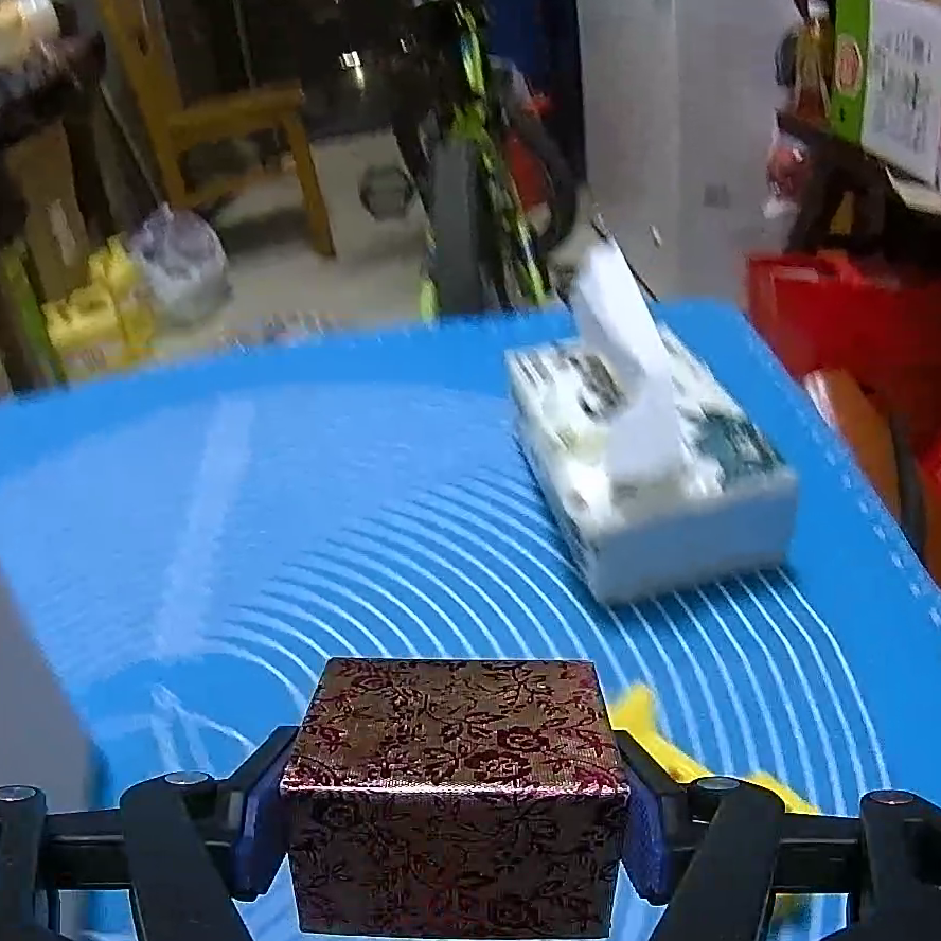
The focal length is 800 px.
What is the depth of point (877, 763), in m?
0.253
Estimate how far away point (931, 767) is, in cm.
24.7
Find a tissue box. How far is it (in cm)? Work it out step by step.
Pixel: (451, 800)
Endpoints: (283, 797), (626, 800)
Size in the image = sqrt((626 - 283)^2 + (800 - 797)^2) = 343 px
True size: about 4.8 cm
Distance = focal length * true size / size in the image = 800 * 4.8 / 343 = 11.2 cm
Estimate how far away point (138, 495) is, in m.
0.421
